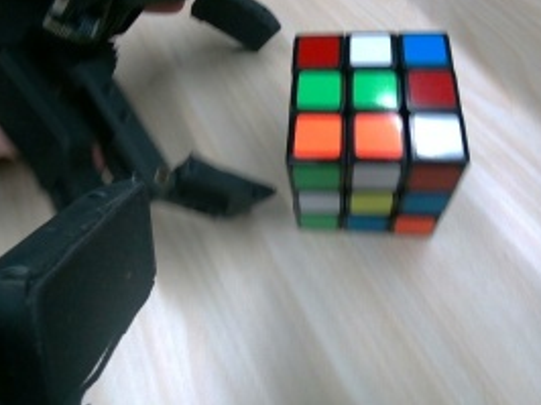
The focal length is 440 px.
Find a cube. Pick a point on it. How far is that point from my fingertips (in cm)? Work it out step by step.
Where the fingertips would meet: at (349, 190), depth ≈ 11.2 cm
Cube: at (377, 131), depth ≈ 13.8 cm
Forward = object depth − fingertip depth = 13.8 − 11.2 = 2.6 cm
Right of the fingertips ≈ 1.1 cm
Down from the fingertips ≈ -1.7 cm
Straight-line distance = √(forward² + right² + down²) = √(2.6² + 1.1² + (-1.7)²) = 3.3 cm
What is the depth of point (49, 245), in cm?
6.2
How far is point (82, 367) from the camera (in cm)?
6.6
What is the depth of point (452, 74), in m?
0.149
